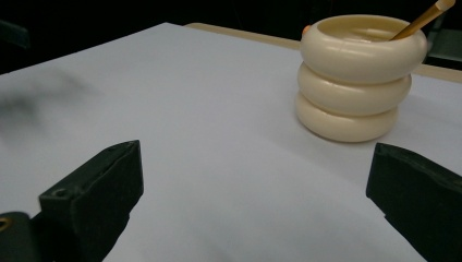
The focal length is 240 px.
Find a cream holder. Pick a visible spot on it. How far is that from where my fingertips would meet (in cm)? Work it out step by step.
Where the fingertips would meet: pixel (249, 149), depth ≈ 11.2 cm
Cream holder: pixel (359, 66), depth ≈ 18.6 cm
Ahead = object depth − fingertip depth = 18.6 − 11.2 = 7.4 cm
Right of the fingertips ≈ 9.3 cm
Down from the fingertips ≈ -6.0 cm
Total distance = √(ahead² + right² + down²) = √(7.4² + 9.3² + (-6.0)²) = 13.3 cm
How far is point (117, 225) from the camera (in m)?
0.072
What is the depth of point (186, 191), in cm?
20.8
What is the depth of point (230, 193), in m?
0.202
